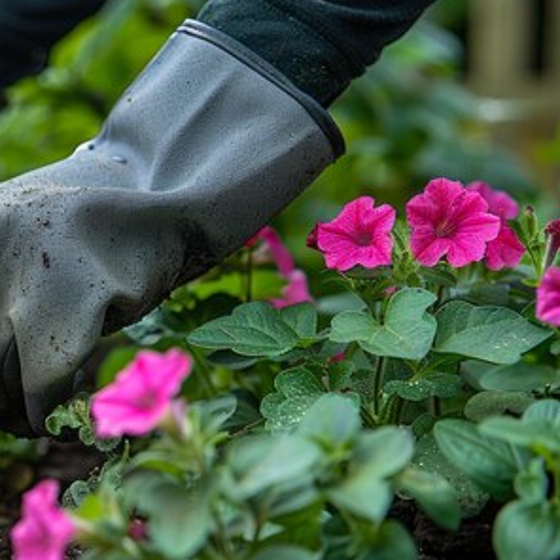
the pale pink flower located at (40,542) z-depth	80.4 centimetres
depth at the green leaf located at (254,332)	94.9 centimetres
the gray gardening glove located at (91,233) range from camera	91.9 centimetres
